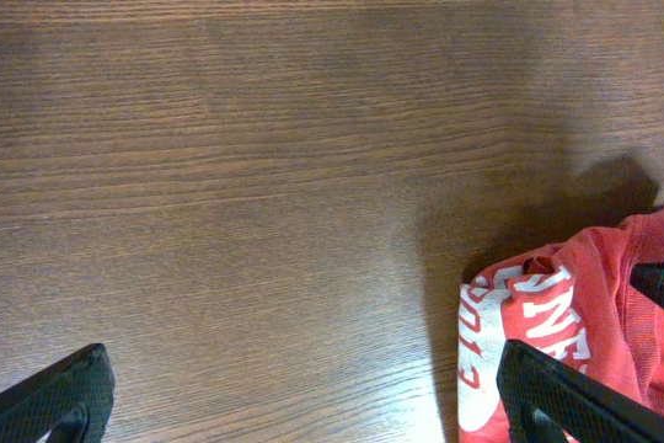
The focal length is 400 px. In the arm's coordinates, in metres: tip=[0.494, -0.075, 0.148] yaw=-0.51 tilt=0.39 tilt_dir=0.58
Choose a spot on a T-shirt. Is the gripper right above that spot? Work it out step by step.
T-shirt: pixel (555, 299)
Going straight down, the gripper lands at: (260, 248)
Offset right in the picture ≈ 0.167 m
Offset up in the picture ≈ -0.026 m
Picture right, in the arm's axes = (cos(yaw), sin(yaw)) = (cos(-0.51), sin(-0.51)) = (0.873, -0.488)
Picture up, in the arm's axes = (-sin(yaw), cos(yaw)) = (0.488, 0.873)
Move = offset right × picture right + offset up × picture up = 0.167 × (0.873, -0.488) + (-0.026) × (0.488, 0.873) = (0.133, -0.104) m
New position = tip + move = (0.494, -0.075) + (0.133, -0.104) = (0.627, -0.179) m
Length of the move = √(0.133² + (-0.104)²) = 0.169 m
Lined up (within 0.02 m)? 0.169 ≥ 0.02, so no
